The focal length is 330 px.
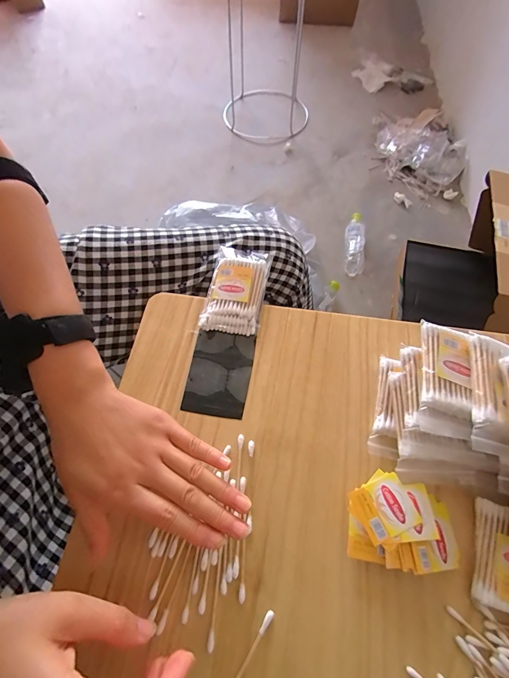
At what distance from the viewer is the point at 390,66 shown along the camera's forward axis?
1.48 meters

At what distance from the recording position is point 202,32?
5.372 feet

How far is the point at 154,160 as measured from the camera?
132.4cm

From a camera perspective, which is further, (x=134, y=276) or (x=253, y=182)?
(x=253, y=182)

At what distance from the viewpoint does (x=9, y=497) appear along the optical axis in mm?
301

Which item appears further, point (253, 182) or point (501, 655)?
point (253, 182)

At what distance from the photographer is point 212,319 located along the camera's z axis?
35.0 cm

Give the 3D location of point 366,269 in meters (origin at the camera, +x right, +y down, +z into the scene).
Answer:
(0.350, -0.217, 1.043)

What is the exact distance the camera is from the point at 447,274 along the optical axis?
90.5 cm

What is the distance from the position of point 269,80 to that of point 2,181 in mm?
1885

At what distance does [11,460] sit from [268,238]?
364 millimetres

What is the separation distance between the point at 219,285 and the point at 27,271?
174 millimetres

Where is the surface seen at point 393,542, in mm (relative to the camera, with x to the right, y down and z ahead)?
(105, 154, 251)

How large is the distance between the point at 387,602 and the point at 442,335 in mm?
212

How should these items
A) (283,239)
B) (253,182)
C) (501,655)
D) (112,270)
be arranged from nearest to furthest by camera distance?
(501,655), (112,270), (283,239), (253,182)

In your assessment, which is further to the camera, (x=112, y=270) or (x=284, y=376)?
(x=112, y=270)

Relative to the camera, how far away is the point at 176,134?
1.38 meters

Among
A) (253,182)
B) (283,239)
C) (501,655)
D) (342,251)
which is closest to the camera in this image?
(501,655)

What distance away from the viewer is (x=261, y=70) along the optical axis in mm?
1724

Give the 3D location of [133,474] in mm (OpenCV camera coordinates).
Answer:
(-90, 100, 246)

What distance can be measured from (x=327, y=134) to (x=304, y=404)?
4.765 feet

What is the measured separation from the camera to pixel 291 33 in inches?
67.60

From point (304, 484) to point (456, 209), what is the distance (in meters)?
1.18
